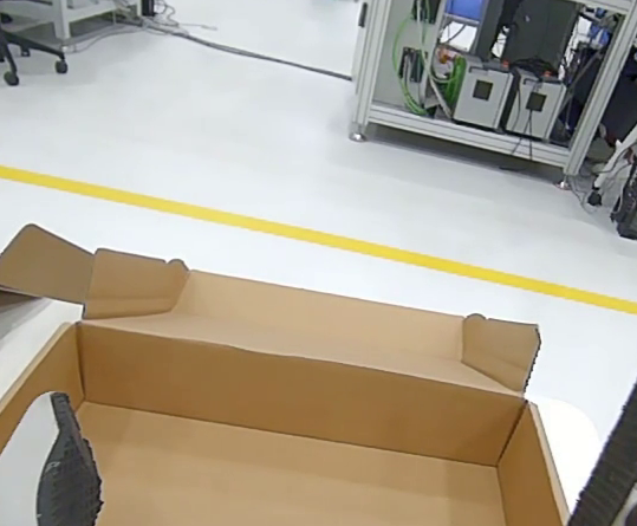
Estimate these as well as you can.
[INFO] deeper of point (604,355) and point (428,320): Point (604,355).
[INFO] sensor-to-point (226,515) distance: 0.34 m.
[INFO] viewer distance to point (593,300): 2.03 m.
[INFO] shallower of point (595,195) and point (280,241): Point (280,241).
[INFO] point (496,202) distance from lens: 2.59 m.
